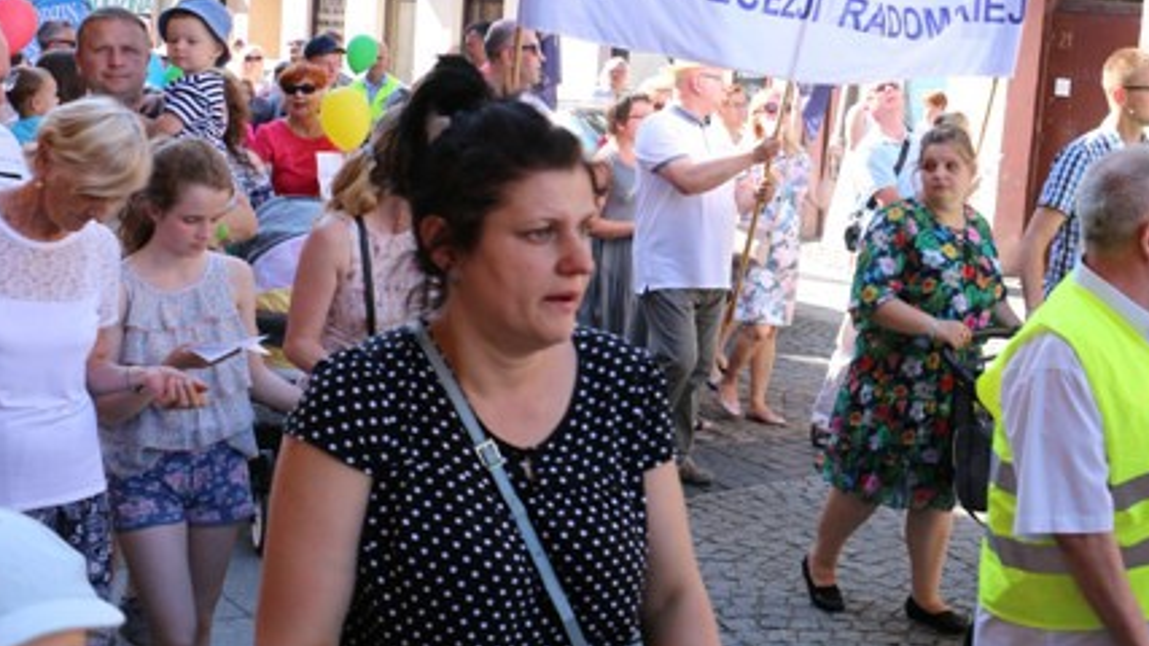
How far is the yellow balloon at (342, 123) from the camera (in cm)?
729.3
